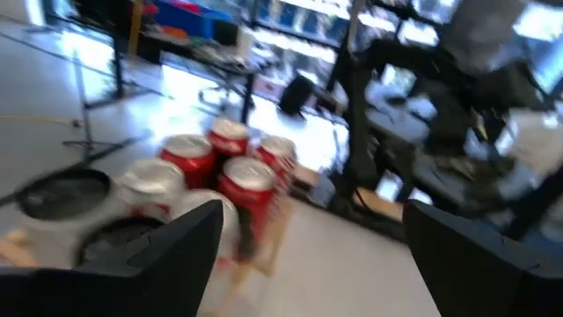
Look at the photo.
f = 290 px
3D dist the spot at pixel [66, 243] to the spot at pixel [297, 34] (feet): 11.6
distance camera to the spot at pixel [53, 61] (feet): 10.3
nearer to lens (the spot at pixel [66, 243] / the spot at pixel [322, 277]): spot at pixel [66, 243]
estimated 3D distance, the spot at pixel [57, 26] to the spot at pixel [53, 61] (feet): 2.9
distance from camera to the spot at pixel [57, 26] (feet): 11.9
distance camera to the spot at pixel [119, 96] (feet): 9.3
